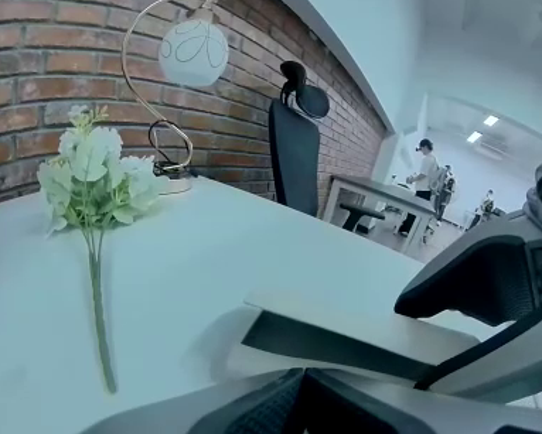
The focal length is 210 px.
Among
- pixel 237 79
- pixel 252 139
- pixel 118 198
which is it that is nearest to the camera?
pixel 118 198

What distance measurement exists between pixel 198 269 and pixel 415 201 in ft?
5.555

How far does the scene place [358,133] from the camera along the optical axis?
1788 millimetres

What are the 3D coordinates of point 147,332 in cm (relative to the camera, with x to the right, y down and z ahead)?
(-8.3, 7.1, 11.9)

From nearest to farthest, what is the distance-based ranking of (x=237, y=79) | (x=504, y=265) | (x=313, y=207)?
(x=504, y=265) < (x=237, y=79) < (x=313, y=207)

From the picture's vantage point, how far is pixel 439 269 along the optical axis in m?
0.115

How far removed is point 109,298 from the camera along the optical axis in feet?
0.462

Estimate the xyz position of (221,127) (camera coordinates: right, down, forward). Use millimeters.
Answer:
(-174, -313, 756)

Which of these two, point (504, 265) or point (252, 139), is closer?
point (504, 265)

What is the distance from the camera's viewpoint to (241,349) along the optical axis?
0.387 feet

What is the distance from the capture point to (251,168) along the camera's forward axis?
937 millimetres

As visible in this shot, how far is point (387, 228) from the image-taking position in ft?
11.071

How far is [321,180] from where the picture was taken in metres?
1.530

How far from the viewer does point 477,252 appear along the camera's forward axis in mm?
97

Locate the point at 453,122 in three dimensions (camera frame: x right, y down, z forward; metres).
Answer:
(3.748, -2.285, 3.622)

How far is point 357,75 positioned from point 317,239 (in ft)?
4.420

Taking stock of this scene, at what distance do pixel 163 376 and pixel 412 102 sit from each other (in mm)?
3103

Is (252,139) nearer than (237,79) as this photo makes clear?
No

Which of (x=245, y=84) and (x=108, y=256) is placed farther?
(x=245, y=84)

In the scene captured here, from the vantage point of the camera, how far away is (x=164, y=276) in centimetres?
17.9

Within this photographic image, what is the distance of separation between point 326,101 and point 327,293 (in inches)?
37.33

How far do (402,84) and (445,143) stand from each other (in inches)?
124.04

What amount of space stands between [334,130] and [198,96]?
1.030 metres
